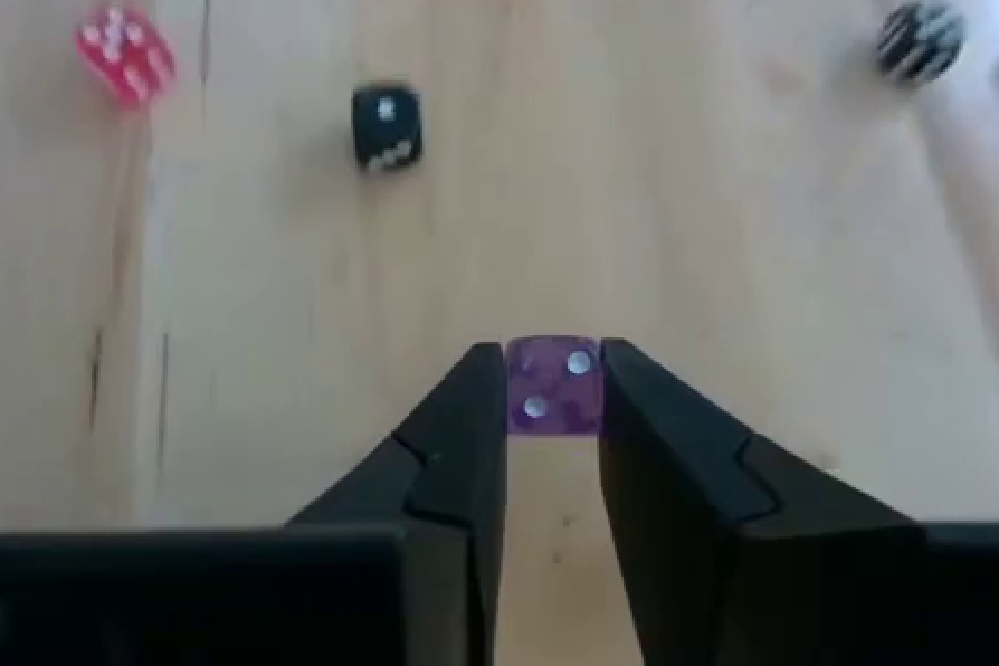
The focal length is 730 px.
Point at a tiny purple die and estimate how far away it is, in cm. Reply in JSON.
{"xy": [553, 381], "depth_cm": 10.1}
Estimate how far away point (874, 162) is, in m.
0.169
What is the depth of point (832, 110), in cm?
17.3
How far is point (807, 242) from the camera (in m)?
0.160
